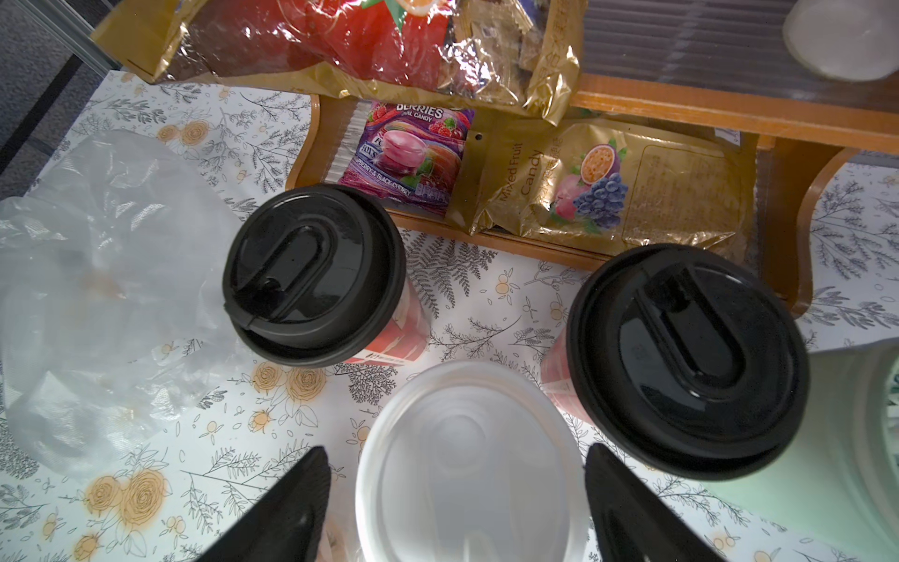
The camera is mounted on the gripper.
Q: Scanning the gripper left-to-right across the camera view, does it line up with the black-lidded cup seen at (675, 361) after or before crossing where it is now?
[A] after
[B] before
A: A
Q: Viewing this photo on a small screen that starts at the top and scrolls down, which of the white lid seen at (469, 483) or the black-lidded cup comes into view last?
[A] the black-lidded cup
[B] the white lid
A: B
Q: Would the black-lidded cup have to shift right in the image to move horizontally toward the white lid?
[A] no
[B] yes
A: A
